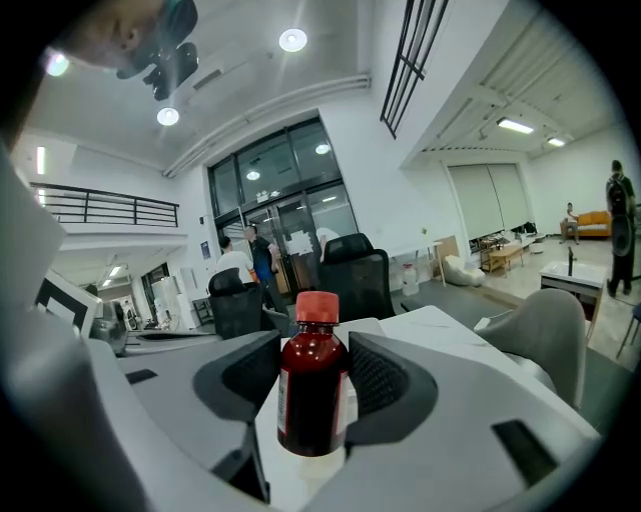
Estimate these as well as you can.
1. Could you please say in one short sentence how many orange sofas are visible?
There is one orange sofa.
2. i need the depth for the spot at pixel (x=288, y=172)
The camera sees the spot at pixel (x=288, y=172) at a depth of 10.6 feet.
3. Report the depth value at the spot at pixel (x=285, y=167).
The spot at pixel (x=285, y=167) sits 10.6 feet from the camera.
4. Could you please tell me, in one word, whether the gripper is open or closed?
Open
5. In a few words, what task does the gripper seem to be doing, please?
Picking up or placing a bottle
